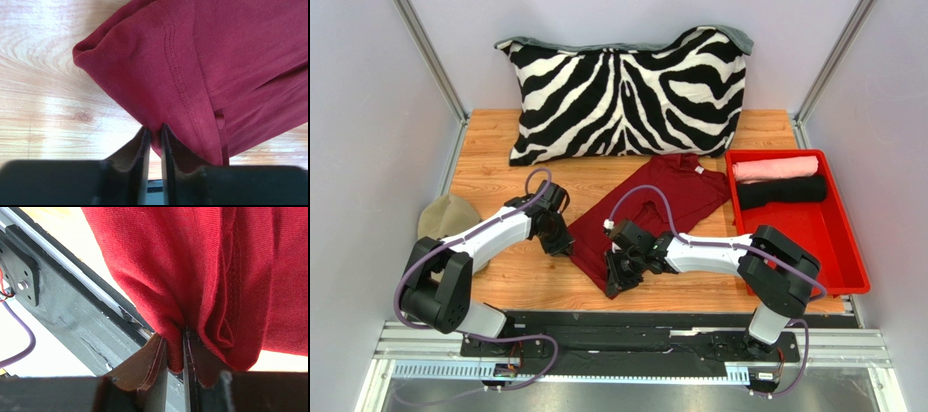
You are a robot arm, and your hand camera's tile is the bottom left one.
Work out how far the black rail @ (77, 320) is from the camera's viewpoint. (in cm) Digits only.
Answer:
25.9
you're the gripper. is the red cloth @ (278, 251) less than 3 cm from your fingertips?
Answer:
no
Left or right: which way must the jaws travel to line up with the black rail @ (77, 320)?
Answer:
left
